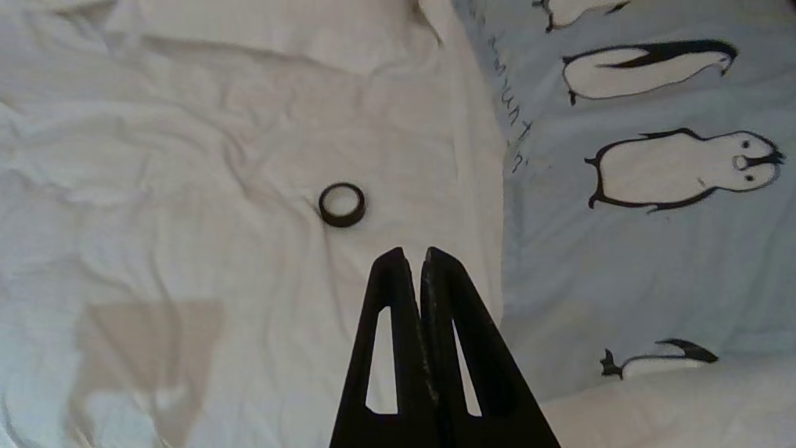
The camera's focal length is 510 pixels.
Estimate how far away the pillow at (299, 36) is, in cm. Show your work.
True size ≈ 37.0 cm
Edge pixels: (152, 36), (408, 36)
Size in pixels = 408 - 152 = 256 px
Depth = focal length * true size / size in pixels = 510 * 37.0 / 256 = 73.7 cm
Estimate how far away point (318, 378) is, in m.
0.498
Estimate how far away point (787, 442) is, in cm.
40.2
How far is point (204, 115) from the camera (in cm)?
68.8
